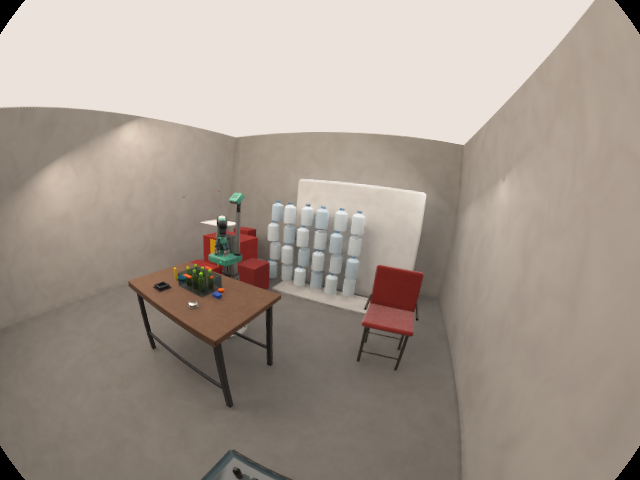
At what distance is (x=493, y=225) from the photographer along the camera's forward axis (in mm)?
1930

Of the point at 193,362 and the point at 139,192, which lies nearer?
the point at 193,362

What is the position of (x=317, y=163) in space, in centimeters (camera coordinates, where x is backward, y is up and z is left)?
(-453.5, 157.2, 5.1)

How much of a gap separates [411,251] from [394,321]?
65.31 inches

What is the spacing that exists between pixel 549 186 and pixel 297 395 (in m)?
2.594

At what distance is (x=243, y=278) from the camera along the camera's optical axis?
3.560 meters

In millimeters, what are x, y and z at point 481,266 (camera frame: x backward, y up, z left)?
(-2125, -298, -1815)

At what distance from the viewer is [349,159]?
428.1cm

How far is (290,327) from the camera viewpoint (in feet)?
9.425

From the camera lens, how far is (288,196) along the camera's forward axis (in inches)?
193.19

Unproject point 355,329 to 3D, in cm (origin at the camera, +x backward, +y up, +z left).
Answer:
(-295.5, -122.6, -48.6)

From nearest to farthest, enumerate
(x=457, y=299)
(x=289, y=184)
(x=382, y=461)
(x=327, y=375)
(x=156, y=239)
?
(x=382, y=461)
(x=327, y=375)
(x=457, y=299)
(x=156, y=239)
(x=289, y=184)

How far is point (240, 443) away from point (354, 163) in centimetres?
450.2

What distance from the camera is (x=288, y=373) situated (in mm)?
2041

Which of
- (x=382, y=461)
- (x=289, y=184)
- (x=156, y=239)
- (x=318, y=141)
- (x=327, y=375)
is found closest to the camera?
(x=382, y=461)

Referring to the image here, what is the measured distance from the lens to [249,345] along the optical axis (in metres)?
2.389

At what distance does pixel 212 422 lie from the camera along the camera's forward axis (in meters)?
1.290

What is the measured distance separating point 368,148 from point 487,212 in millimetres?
2630

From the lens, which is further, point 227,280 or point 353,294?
point 353,294

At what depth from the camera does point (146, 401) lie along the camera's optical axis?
1.239 metres

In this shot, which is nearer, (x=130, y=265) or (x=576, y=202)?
(x=576, y=202)

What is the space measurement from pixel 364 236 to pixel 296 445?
316.3 cm

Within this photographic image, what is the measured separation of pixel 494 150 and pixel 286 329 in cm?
337.7
